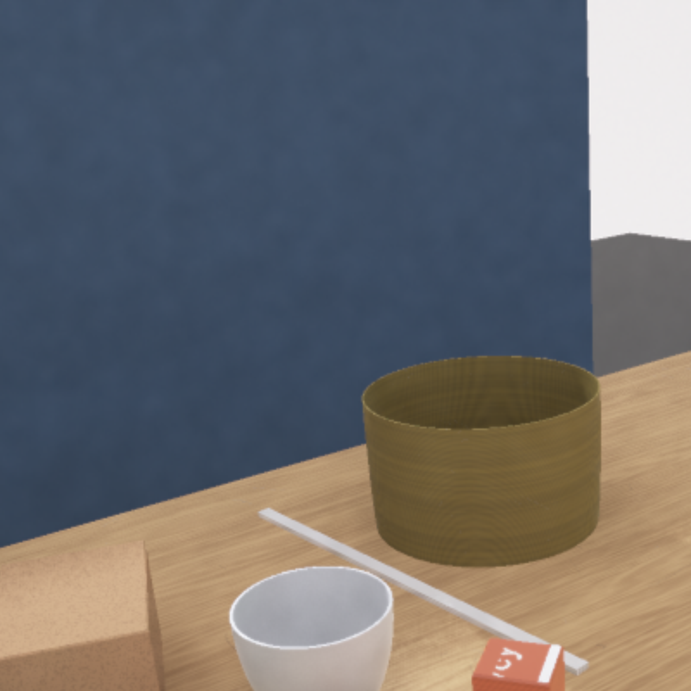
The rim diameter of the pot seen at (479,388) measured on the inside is 13.6cm.
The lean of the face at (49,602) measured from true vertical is 90 degrees.
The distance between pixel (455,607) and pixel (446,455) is 8.0cm.
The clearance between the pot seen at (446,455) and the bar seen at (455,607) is 1.9cm.
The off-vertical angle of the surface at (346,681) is 11 degrees.
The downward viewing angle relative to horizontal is 15 degrees.
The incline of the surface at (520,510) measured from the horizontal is 89 degrees.
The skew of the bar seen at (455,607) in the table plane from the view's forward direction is 36 degrees.
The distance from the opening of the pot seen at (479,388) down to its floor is 7.8cm.
